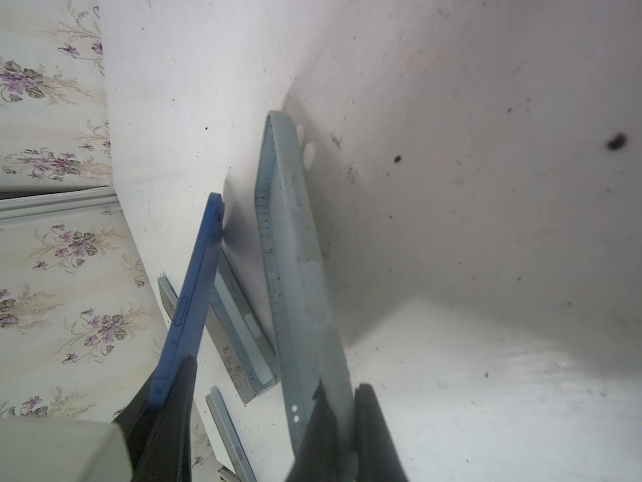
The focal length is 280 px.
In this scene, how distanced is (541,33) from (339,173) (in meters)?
0.087

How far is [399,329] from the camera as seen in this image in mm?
136

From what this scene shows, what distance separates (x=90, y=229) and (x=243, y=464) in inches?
27.27

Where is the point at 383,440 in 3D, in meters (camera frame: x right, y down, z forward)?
(0.016, 0.046, 0.067)

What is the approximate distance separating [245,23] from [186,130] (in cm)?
14.6

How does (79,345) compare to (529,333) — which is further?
(79,345)

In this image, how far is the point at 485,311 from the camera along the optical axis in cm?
10.0

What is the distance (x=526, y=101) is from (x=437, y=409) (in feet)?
0.415

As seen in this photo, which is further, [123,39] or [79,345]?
[79,345]

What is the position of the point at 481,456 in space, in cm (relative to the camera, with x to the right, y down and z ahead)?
(7.2, 8.9, 11.8)

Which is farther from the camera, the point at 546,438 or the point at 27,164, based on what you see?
the point at 27,164

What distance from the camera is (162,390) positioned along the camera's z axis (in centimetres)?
16.0

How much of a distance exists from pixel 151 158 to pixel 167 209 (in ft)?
0.232

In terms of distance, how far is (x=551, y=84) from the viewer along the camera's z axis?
0.070 meters

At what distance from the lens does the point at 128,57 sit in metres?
0.376

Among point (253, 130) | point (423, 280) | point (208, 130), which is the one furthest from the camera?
point (208, 130)

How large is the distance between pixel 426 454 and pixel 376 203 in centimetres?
12.7

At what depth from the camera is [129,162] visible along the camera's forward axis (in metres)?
0.548

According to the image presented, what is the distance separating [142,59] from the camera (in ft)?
1.104

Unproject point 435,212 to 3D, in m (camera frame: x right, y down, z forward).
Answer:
(0.045, -0.010, 0.105)

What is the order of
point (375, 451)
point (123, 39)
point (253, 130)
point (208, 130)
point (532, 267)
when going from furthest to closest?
point (123, 39) → point (208, 130) → point (253, 130) → point (532, 267) → point (375, 451)

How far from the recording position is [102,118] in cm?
62.3

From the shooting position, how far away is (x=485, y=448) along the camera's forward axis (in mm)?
115
